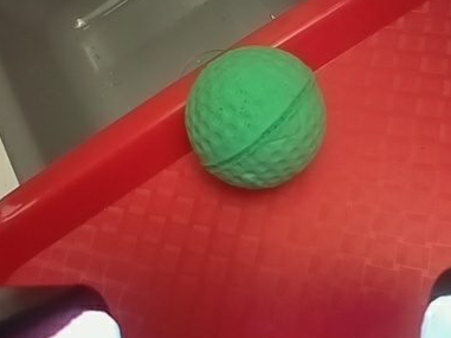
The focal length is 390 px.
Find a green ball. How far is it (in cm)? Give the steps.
Pixel: (255, 106)
Endpoints: (255, 46), (255, 188)
Size in the image = 188 − 46 = 142 px
True size ≈ 4.1 cm
Depth = focal length × true size / size in the image = 390 × 4.1 / 142 = 11.3 cm
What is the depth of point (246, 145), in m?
0.105
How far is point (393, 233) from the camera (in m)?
0.123
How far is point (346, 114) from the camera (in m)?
0.137
